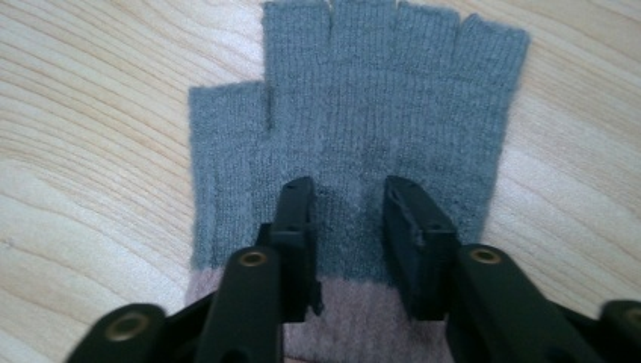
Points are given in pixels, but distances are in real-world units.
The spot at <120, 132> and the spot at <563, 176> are 0.164 metres apart.
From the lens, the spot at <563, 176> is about 0.114 metres away.
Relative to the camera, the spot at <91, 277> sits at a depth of 0.118 metres.
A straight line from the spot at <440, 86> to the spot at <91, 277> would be 0.138 metres long.
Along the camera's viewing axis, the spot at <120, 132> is 0.127 metres out.
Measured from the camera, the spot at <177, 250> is 0.118 metres away.
